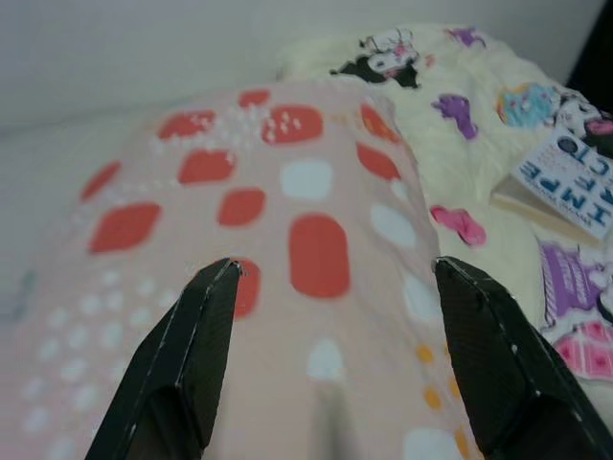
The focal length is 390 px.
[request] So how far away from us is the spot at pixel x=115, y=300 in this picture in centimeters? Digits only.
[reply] 26.0
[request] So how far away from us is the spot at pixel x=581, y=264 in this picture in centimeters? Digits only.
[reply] 45.3
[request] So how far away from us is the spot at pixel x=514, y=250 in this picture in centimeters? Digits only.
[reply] 44.0
